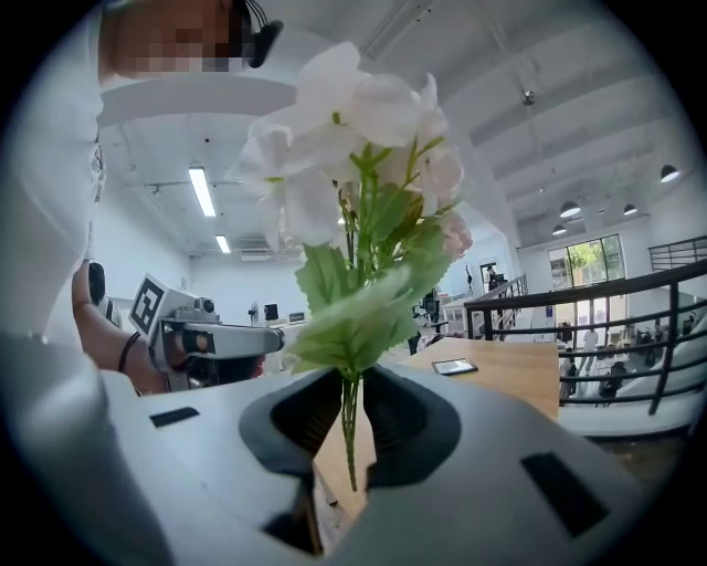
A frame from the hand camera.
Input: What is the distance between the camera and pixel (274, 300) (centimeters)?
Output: Maybe 529.0 cm.
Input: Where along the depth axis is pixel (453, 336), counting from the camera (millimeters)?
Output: That's 1531 mm.
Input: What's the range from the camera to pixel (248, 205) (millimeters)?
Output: Somewhere near 3161 mm.
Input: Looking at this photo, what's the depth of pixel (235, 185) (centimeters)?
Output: It's roughly 245.9 cm from the lens.
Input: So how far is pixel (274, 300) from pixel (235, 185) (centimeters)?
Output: 376.1 cm
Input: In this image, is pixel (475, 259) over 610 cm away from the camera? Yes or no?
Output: No.
